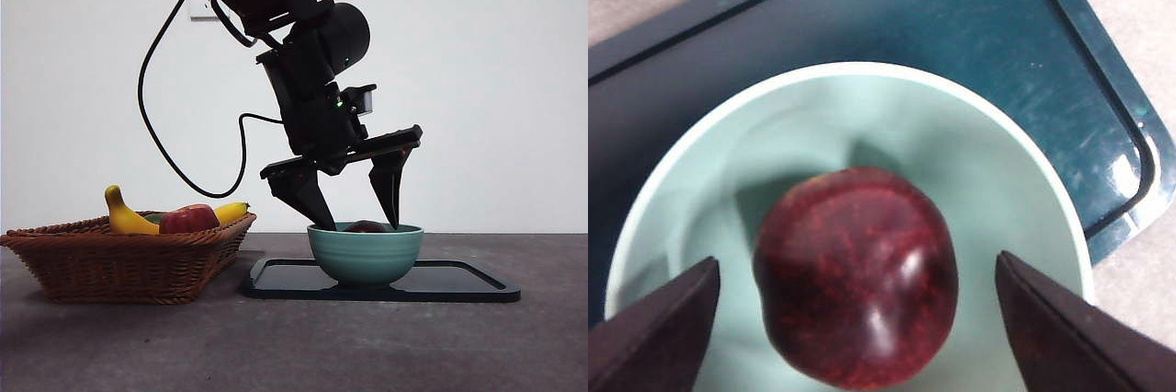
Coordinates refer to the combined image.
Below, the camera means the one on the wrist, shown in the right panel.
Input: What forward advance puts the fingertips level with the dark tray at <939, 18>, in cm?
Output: Approximately 10.0 centimeters
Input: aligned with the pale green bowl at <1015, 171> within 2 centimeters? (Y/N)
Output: N
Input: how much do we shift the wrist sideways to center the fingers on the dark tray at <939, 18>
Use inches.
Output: Right: 1.2 inches
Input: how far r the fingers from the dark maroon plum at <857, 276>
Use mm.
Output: Approximately 8 millimeters
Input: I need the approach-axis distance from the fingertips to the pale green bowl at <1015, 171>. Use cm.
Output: Approximately 3.6 centimeters
